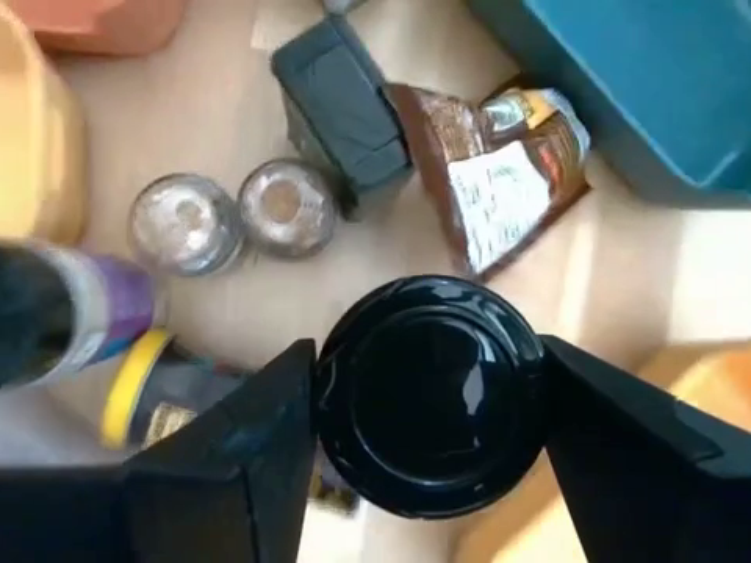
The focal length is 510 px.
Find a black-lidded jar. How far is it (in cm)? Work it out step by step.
Position in the image: (429, 390)
Edges: (432, 276), (432, 518)
Apparent size = 518 − 276 = 242 px
Actual size ≈ 4.5 cm
Depth = focal length × actual size ÷ apparent size = 510 × 4.5 ÷ 242 = 9.5 cm
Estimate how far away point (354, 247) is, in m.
0.25
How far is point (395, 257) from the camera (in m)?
0.25
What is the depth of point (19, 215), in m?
0.23
